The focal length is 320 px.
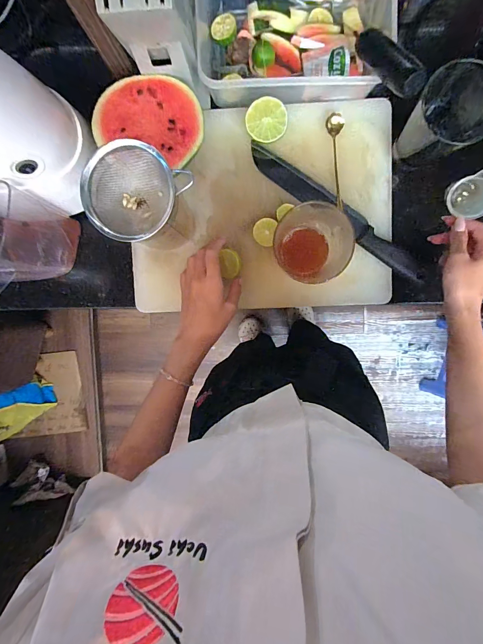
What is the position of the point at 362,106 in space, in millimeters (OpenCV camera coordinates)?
(177, -315, 467)

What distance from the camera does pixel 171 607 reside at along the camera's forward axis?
171 mm

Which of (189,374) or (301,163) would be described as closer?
(189,374)

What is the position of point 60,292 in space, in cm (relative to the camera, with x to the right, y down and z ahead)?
(-29.1, -4.8, 51.6)

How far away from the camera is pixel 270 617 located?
152 mm

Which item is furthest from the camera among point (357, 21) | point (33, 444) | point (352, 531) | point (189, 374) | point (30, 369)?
point (33, 444)

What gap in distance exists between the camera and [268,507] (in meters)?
0.219

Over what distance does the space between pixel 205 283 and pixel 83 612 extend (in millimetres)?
330

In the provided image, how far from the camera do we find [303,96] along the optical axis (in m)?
0.471

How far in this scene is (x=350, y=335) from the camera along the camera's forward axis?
4.446 ft

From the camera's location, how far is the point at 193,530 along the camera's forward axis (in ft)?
0.677

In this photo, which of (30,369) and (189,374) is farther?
(30,369)

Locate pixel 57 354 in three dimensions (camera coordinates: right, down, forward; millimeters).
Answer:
(-719, 125, 1250)

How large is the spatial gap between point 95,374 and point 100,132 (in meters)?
1.104

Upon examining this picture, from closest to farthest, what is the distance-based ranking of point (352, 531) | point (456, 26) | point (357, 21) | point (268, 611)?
point (268, 611) → point (352, 531) → point (357, 21) → point (456, 26)

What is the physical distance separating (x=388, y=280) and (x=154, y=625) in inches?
18.58

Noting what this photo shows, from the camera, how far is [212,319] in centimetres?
42.7

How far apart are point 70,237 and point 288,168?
1.150ft

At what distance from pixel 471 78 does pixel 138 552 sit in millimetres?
550

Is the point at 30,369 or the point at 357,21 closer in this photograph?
the point at 357,21

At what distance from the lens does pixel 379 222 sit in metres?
0.475

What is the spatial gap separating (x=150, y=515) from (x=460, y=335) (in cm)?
39.6

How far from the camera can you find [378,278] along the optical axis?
1.608 feet
